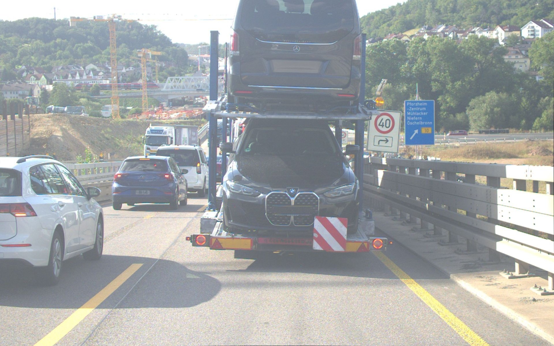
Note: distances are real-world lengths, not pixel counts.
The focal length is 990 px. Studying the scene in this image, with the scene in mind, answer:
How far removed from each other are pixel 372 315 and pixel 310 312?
625mm

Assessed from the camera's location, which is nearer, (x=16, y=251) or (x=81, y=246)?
(x=16, y=251)

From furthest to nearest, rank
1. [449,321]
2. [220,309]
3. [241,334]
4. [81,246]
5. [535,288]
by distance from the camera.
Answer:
[81,246], [535,288], [220,309], [449,321], [241,334]

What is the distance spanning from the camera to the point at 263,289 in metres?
11.1

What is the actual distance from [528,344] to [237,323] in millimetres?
2600

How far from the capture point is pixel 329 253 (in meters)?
12.4

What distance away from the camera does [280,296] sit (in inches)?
415

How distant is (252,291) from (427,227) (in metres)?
8.45

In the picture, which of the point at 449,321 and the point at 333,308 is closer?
the point at 449,321

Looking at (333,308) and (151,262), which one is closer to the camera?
(333,308)

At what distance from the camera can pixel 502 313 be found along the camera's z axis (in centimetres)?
965

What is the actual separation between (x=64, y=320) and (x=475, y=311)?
13.2ft

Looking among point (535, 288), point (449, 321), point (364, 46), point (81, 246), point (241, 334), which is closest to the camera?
point (241, 334)

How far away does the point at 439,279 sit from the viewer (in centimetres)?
1216

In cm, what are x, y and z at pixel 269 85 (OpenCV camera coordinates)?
(-7, -111, 1311)

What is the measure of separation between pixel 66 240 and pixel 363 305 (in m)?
3.66

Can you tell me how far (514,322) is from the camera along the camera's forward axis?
915 centimetres

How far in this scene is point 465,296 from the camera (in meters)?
10.7

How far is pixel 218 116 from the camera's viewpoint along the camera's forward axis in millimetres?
13363

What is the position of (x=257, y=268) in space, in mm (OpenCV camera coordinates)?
(-236, 1303, 13059)

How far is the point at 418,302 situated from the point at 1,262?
14.2ft

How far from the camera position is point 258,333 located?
27.6ft

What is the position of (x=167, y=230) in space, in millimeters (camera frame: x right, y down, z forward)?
(-2058, 1164, 18930)
